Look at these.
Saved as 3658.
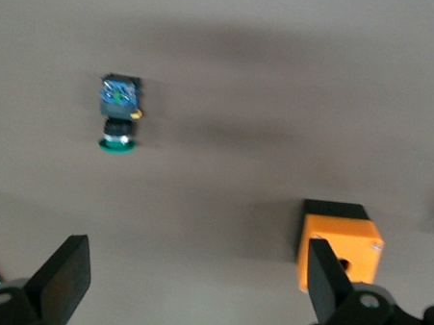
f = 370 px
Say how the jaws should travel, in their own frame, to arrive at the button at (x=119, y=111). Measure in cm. 9.5 left / 3.5 up / 21.7 forward
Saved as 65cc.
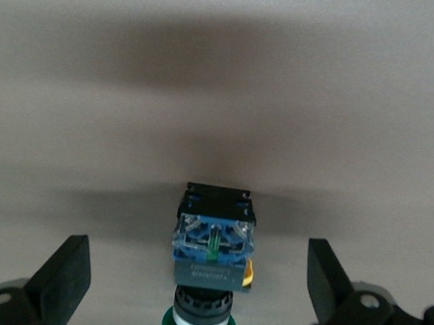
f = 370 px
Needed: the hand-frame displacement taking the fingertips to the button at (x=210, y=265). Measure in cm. 0.3 right / 1.0 down / 0.3 forward
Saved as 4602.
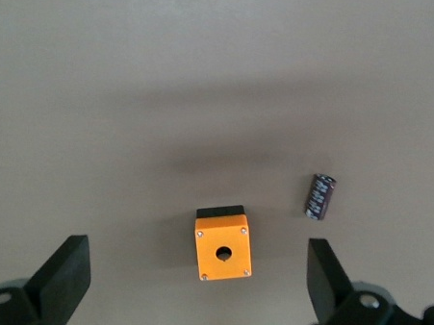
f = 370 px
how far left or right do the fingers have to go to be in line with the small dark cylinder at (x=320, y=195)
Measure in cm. 14.8 right
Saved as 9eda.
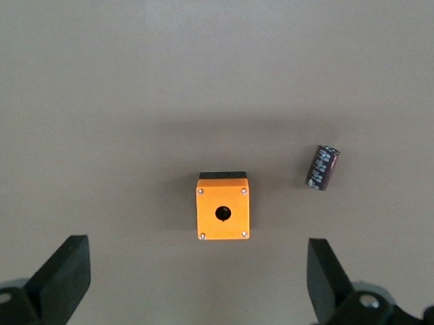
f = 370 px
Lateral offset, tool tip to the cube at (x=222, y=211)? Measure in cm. 0.9 right
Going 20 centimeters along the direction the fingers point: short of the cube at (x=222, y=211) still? Yes
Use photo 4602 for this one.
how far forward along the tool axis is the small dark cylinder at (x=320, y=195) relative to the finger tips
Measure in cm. 36.0
